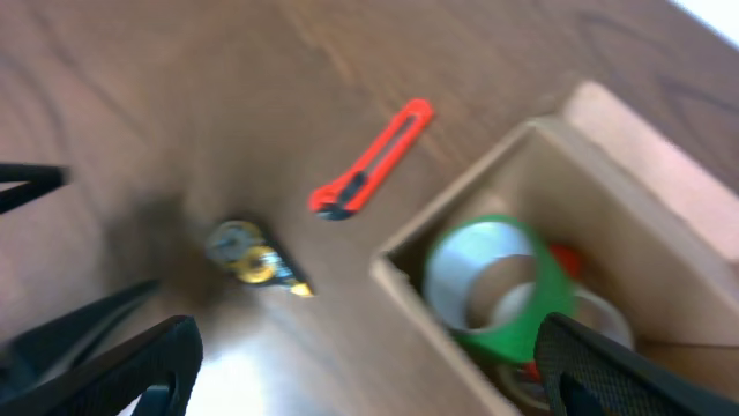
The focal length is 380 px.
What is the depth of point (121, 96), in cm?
35.6
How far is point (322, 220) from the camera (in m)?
0.324
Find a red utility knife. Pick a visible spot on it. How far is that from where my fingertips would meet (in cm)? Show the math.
Where the fingertips would meet: at (365, 344), depth: about 9.5 cm
Red utility knife: at (340, 198), depth: about 32.6 cm
Ahead = object depth - fingertip depth = 32.6 - 9.5 = 23.1 cm
Right of the fingertips: about -2.2 cm
Down from the fingertips: about -4.2 cm
Distance = sqrt(ahead^2 + right^2 + down^2) = sqrt(23.1^2 + (-2.2)^2 + (-4.2)^2) = 23.6 cm
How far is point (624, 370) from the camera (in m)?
0.064
